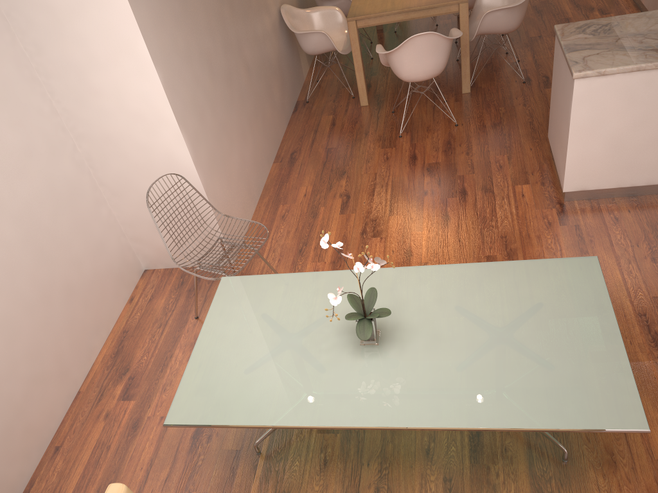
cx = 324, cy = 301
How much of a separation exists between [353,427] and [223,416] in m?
0.56

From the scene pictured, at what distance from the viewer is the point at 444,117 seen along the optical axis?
4.98 metres

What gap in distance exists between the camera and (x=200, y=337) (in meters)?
2.74

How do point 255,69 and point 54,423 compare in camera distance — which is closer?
point 54,423

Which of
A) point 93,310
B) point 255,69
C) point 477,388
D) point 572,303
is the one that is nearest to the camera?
point 477,388

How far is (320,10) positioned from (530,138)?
101 inches

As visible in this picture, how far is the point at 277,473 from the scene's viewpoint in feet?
9.08

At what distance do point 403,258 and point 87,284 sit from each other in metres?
2.03

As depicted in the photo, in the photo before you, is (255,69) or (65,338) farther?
(255,69)

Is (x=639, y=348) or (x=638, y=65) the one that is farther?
(x=638, y=65)

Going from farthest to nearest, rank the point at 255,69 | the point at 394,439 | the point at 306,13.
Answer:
the point at 306,13 > the point at 255,69 > the point at 394,439

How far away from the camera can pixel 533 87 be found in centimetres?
506

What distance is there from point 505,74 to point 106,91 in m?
3.75

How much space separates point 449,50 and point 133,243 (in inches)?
113

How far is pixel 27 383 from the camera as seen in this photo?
3.05 m

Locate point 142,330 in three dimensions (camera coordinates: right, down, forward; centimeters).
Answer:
(-120, 19, 373)

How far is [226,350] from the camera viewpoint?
8.68ft

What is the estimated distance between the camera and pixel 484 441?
2.67 meters

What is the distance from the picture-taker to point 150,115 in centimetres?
331

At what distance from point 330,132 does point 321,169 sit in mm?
624

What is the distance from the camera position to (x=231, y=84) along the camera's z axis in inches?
163

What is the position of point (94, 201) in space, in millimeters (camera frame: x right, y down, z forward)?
(-1493, -650, 3671)

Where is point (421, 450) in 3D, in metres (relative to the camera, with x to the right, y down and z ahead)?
(0.46, 0.71, 2.70)
